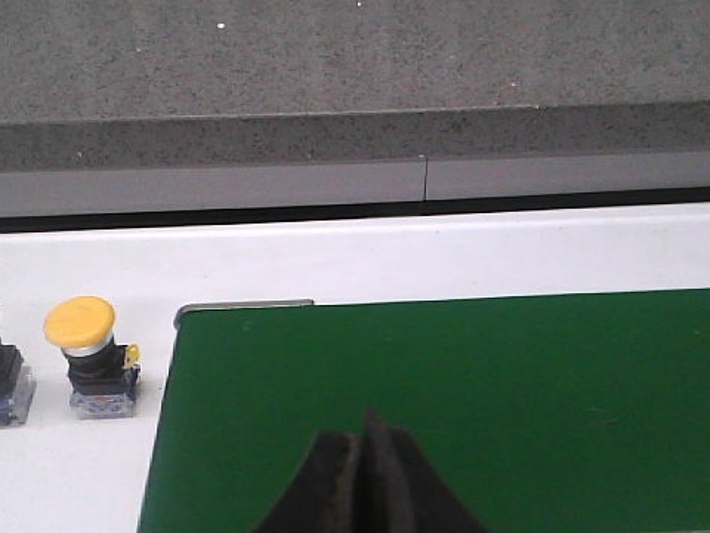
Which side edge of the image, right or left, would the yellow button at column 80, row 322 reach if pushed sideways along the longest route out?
Right

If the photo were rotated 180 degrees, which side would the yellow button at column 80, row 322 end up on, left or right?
Right

